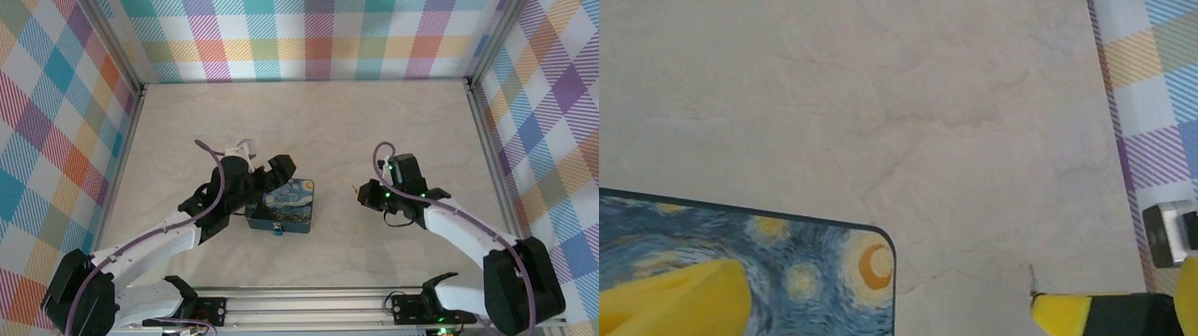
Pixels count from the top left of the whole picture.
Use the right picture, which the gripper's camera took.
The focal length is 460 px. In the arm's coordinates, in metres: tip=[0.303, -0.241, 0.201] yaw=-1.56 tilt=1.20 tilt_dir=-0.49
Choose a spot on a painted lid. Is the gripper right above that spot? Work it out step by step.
Painted lid: at (812, 277)
Going straight down, the gripper lands at: (628, 324)
Error right in the image ≈ 0.035 m
Error up in the image ≈ 0.016 m
Image right, in the arm's axes = (cos(yaw), sin(yaw)) = (cos(-1.56), sin(-1.56)) = (0.011, -1.000)
Image up, in the arm's axes = (-sin(yaw), cos(yaw)) = (1.000, 0.011)
Move = error right · image right + error up · image up = 0.035 · (0.011, -1.000) + 0.016 · (1.000, 0.011) = (0.016, -0.035) m
Goal = tip + move = (0.303, -0.241) + (0.016, -0.035) = (0.319, -0.276) m
Length of the move = √(0.016² + (-0.035)²) = 0.038 m
Lined up (within 0.02 m)? 0.038 ≥ 0.02, so no
